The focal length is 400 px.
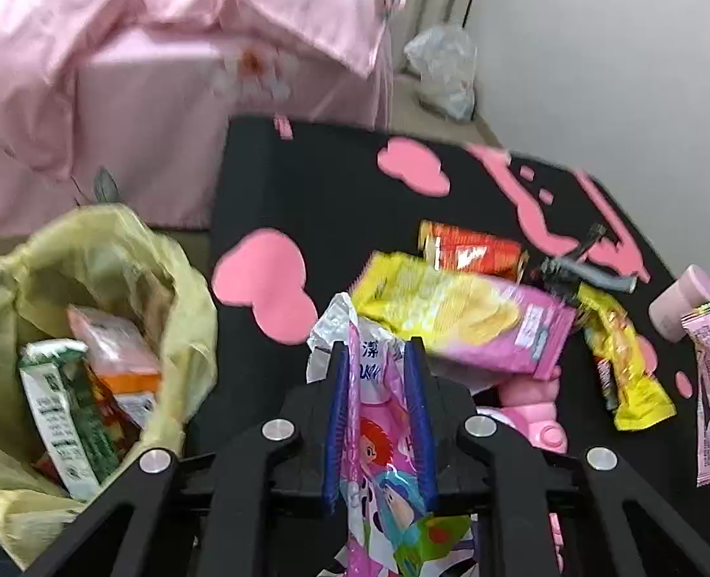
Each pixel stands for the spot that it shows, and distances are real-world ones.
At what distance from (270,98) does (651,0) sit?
1036 mm

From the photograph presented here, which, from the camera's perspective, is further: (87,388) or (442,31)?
(442,31)

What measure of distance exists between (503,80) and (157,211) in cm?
155.0

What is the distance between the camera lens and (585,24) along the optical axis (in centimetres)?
90.3

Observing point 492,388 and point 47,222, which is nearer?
point 492,388

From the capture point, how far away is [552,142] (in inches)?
46.88

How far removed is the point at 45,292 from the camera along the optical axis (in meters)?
0.250

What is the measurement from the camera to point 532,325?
208 mm

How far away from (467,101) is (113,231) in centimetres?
176.4

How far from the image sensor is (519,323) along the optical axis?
0.211m

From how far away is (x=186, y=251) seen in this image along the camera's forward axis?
557 mm

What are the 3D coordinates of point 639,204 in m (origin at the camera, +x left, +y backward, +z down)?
(-0.740, -0.828, -0.206)

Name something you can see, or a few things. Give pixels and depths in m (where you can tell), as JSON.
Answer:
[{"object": "red packet", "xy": [469, 250], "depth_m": 0.277}, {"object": "yellow-pink chip bag", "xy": [462, 318], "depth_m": 0.224}, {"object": "yellow packet", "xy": [624, 370], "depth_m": 0.251}, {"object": "pink cartoon snack wrapper", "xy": [384, 493]}, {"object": "yellow bag", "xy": [73, 364], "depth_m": 0.241}]

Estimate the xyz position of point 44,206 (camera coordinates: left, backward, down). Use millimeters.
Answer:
(483, -468, -114)

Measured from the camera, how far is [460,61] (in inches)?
61.16

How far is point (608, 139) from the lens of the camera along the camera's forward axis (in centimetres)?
91.5

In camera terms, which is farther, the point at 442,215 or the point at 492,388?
the point at 442,215

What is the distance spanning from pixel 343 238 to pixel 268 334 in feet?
0.337
